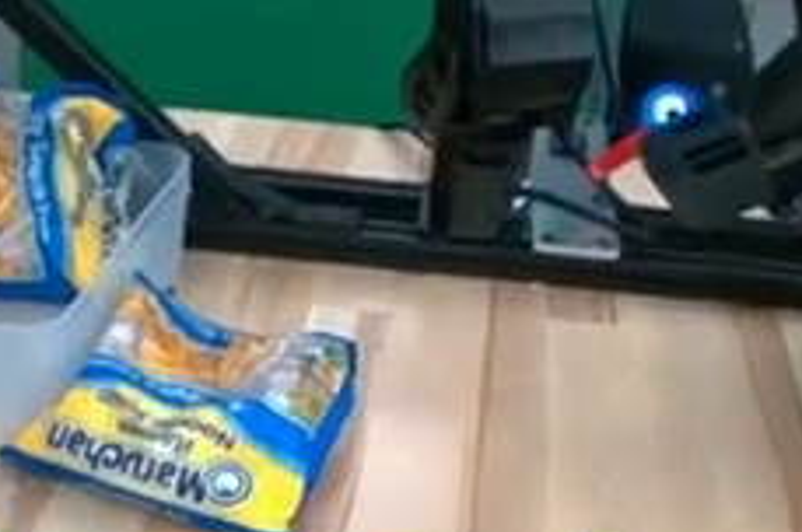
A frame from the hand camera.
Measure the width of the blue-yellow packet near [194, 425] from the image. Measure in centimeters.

about 11.3 cm

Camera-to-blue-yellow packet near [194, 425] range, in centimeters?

about 48.5 cm

